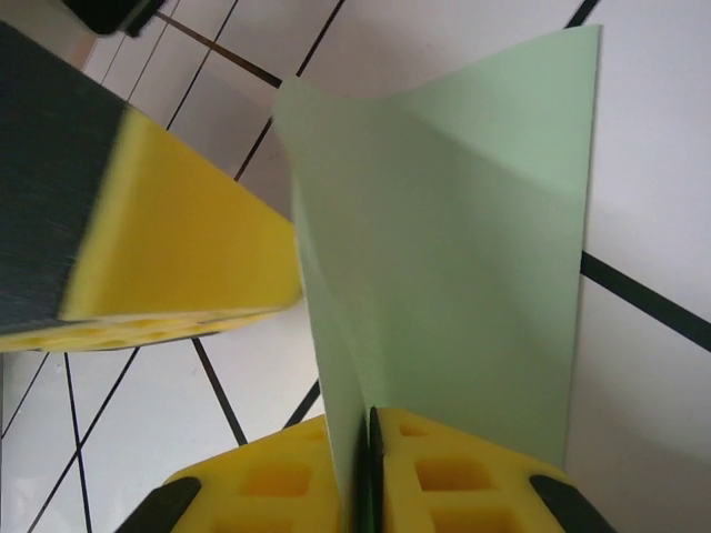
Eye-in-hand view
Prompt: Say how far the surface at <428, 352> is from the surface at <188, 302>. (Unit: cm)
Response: 5.6 cm

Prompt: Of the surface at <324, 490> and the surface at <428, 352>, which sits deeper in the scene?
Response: the surface at <428, 352>

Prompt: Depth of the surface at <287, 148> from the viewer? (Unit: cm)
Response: 16.2 cm

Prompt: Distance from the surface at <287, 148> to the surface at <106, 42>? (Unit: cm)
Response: 39.6 cm

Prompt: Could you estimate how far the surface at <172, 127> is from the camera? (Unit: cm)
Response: 25.1 cm

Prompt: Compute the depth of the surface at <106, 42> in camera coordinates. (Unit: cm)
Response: 43.4 cm

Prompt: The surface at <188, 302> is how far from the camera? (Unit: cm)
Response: 7.4 cm

